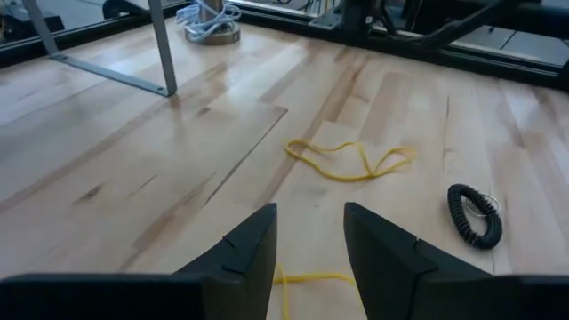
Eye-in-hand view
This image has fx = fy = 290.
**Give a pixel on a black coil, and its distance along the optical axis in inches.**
(x=474, y=214), 9 inches

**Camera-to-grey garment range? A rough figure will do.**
I don't see the grey garment anywhere in the frame.

